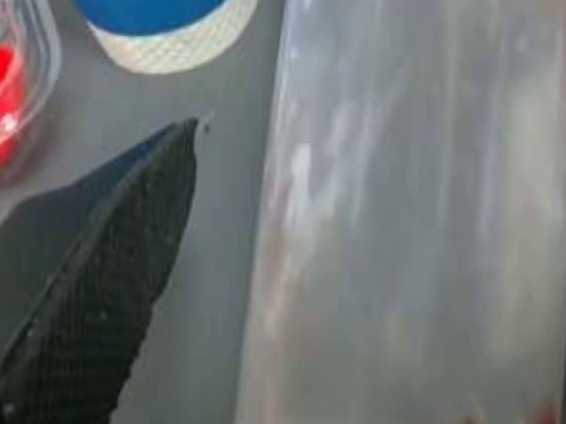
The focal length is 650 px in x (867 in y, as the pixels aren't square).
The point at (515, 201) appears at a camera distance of 11 cm.
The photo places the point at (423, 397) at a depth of 10 cm.
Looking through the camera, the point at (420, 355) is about 10 cm away.
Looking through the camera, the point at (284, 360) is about 11 cm away.
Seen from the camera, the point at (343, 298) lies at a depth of 10 cm.
